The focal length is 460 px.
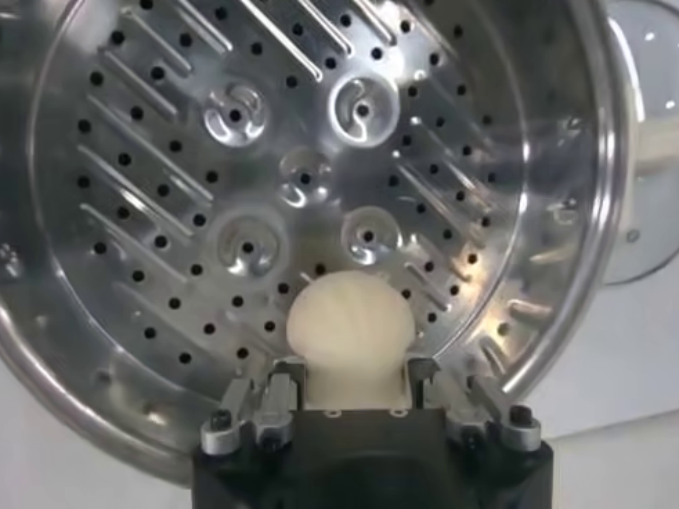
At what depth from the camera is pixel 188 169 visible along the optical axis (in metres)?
0.25

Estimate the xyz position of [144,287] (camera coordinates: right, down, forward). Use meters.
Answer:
(-0.111, 0.019, 0.258)

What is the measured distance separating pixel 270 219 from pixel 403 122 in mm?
97

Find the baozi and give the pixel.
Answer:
[351,325]

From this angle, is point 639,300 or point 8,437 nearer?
point 8,437

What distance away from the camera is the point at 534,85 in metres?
0.25

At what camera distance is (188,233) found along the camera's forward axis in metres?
0.26

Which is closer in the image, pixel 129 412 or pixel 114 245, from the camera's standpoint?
pixel 129 412

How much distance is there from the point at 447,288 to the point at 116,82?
219 millimetres

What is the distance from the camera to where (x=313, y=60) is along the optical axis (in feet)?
0.84

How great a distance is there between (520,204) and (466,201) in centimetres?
3.2

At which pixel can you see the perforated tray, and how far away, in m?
(260, 194), 0.261 m

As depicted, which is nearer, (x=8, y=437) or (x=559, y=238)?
(x=559, y=238)

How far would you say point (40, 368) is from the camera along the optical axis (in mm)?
183

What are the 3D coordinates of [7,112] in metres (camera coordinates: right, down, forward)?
(-0.155, -0.066, 0.209)

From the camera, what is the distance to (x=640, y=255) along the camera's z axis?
19.34 inches

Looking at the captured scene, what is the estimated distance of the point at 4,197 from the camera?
0.686 ft

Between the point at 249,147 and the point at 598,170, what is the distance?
0.600ft

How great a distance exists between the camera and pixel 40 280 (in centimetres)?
22.6
